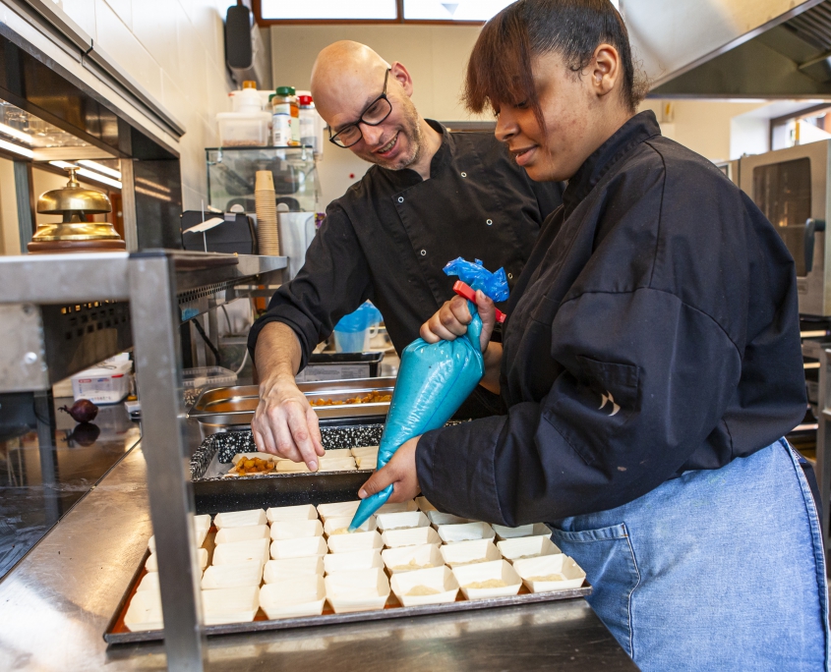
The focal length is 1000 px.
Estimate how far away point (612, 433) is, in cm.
116.8
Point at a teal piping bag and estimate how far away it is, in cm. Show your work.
Location: (432, 382)
Edges: (353, 530), (501, 268)
Span in pixels = √((501 - 353)² + (530 - 268)²) = 301 px
True span ≈ 41.5 cm
Distance = focal length × true span / span in pixels = 1000 × 41.5 / 301 = 137.9 cm
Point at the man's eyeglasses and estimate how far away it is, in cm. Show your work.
Location: (365, 118)
Edges: (338, 146), (389, 68)
Span in pixels = √((389 - 338)² + (146 - 68)²) = 93 px
True span ≈ 17.0 cm
Distance = focal length × true span / span in pixels = 1000 × 17.0 / 93 = 182.8 cm
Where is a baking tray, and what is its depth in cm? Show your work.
Location: (327, 614)
Edges: (111, 618), (591, 590)
Span in pixels = √((591 - 111)² + (618 - 590)²) = 481 px
True span ≈ 55.9 cm
Distance = focal length × true span / span in pixels = 1000 × 55.9 / 481 = 116.2 cm
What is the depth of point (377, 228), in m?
1.939
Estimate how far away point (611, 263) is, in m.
1.194
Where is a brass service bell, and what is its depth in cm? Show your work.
Location: (75, 221)
Edges: (37, 210), (123, 241)
Span in pixels = √((123 - 37)² + (241 - 210)²) = 91 px
True span ≈ 12.0 cm
Distance = focal length × true span / span in pixels = 1000 × 12.0 / 91 = 131.9 cm
